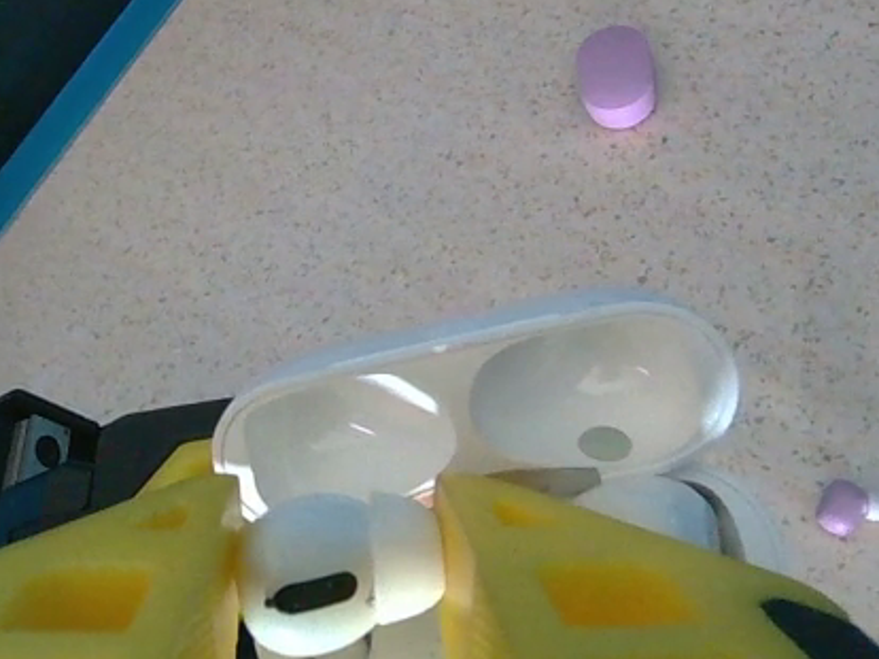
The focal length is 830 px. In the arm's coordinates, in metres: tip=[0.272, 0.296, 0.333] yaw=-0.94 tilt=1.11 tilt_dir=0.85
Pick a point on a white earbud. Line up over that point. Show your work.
White earbud: at (334, 579)
Spot straight below the gripper: (338, 517)
Offset right in the image ≈ 0.004 m
Offset up in the image ≈ -0.009 m
Image right, in the arm's axes = (cos(yaw), sin(yaw)) = (cos(-0.94), sin(-0.94)) = (0.590, -0.808)
Image up, in the arm's axes = (-sin(yaw), cos(yaw)) = (0.808, 0.590)
Move = offset right · image right + offset up · image up = 0.004 · (0.590, -0.808) + (-0.009) · (0.808, 0.590) = (-0.005, -0.009) m
Target = tip + move = (0.272, 0.296) + (-0.005, -0.009) = (0.267, 0.287) m
Distance to move = √((-0.005)² + (-0.009)²) = 0.010 m
Lined up to begin with (within 0.02 m)? 0.010 < 0.02, so yes
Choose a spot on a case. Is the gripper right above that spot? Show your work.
Case: at (493, 402)
Spot straight below the gripper: (338, 517)
Offset right in the image ≈ 0.018 m
Offset up in the image ≈ 0.010 m
Image right, in the arm's axes = (cos(yaw), sin(yaw)) = (cos(-0.94), sin(-0.94)) = (0.590, -0.808)
Image up, in the arm's axes = (-sin(yaw), cos(yaw)) = (0.808, 0.590)
Move = offset right · image right + offset up · image up = 0.018 · (0.590, -0.808) + 0.010 · (0.808, 0.590) = (0.019, -0.009) m
Target = tip + move = (0.272, 0.296) + (0.019, -0.009) = (0.291, 0.287) m
Distance to move = √(0.019² + (-0.009)²) = 0.021 m
Lined up (within 0.02 m)? 0.021 ≥ 0.02, so no
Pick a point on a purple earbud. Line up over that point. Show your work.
Purple earbud: at (848, 507)
Spot straight below the gripper: (338, 517)
Offset right in the image ≈ 0.084 m
Offset up in the image ≈ 0.062 m
Image right, in the arm's axes = (cos(yaw), sin(yaw)) = (cos(-0.94), sin(-0.94)) = (0.590, -0.808)
Image up, in the arm's axes = (-sin(yaw), cos(yaw)) = (0.808, 0.590)
Move = offset right · image right + offset up · image up = 0.084 · (0.590, -0.808) + 0.062 · (0.808, 0.590) = (0.100, -0.031) m
Target = tip + move = (0.272, 0.296) + (0.100, -0.031) = (0.372, 0.265) m
Distance to move = √(0.100² + (-0.031)²) = 0.105 m
Lined up to begin with (within 0.02 m)? 0.105 ≥ 0.02, so no
